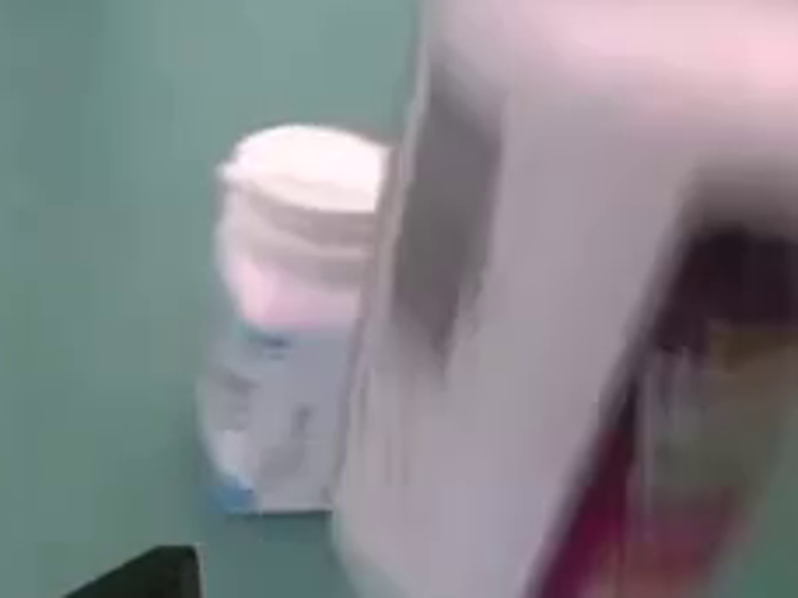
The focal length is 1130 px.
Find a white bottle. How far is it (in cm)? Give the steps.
Position in the image: (302, 176)
Edge pixels: (254, 513), (309, 126)
Apparent size = √((309 − 254)² + (513 − 126)²) = 391 px
Physical size ≈ 9.2 cm
Depth = focal length × physical size ÷ apparent size = 1130 × 9.2 ÷ 391 = 26.6 cm
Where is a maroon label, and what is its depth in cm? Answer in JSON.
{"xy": [761, 299], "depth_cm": 11.9}
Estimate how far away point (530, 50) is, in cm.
10.7
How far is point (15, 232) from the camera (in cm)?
34.2
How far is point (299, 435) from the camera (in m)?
0.259
